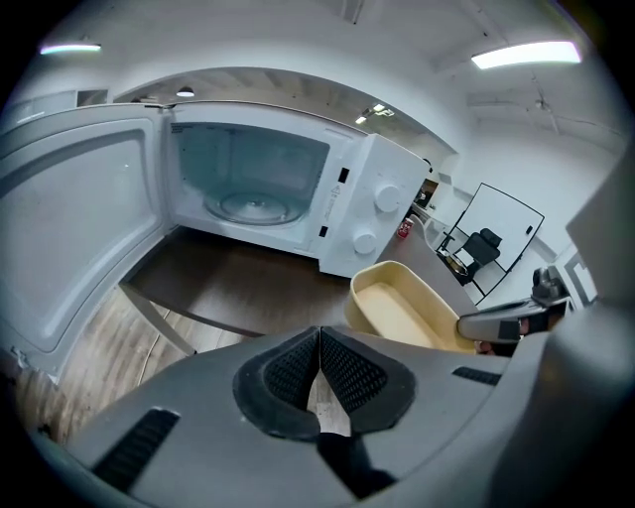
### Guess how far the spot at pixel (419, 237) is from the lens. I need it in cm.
Around 78.1 centimetres.

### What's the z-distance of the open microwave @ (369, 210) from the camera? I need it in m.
Around 0.211 metres.

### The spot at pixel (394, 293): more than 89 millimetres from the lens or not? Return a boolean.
True

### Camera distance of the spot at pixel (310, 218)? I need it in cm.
Around 25.8 centimetres.

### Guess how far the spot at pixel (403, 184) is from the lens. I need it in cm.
Around 18.4 centimetres.

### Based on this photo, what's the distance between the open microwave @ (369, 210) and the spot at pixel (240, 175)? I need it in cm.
Around 41.3 centimetres.

